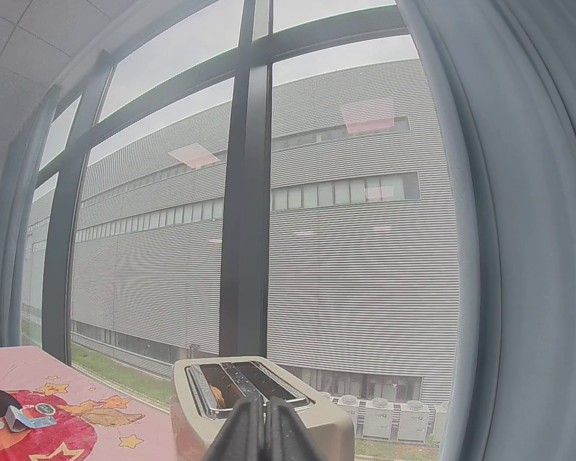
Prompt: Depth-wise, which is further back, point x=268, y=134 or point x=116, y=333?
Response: point x=116, y=333

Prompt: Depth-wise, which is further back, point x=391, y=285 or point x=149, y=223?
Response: point x=149, y=223

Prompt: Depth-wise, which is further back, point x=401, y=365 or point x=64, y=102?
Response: point x=64, y=102

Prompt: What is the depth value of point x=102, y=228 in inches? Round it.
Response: 48 inches

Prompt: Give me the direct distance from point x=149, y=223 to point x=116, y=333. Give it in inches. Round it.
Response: 23 inches

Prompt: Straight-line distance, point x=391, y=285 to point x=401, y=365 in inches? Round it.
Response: 8 inches

